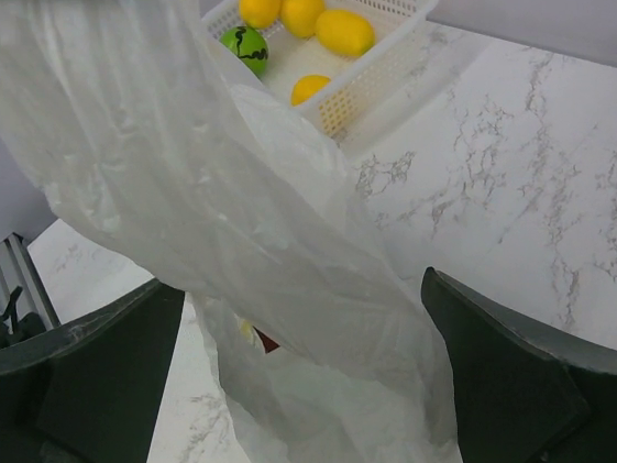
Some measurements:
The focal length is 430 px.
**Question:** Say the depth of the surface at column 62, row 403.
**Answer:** 7.8 cm

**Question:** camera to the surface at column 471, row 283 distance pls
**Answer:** 42.8 cm

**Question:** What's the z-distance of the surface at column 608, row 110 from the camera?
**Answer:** 47.3 cm

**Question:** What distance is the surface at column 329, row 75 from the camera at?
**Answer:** 66.2 cm

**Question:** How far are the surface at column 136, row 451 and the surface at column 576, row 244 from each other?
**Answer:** 42.8 cm

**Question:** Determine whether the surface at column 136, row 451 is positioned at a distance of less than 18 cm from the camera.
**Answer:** Yep

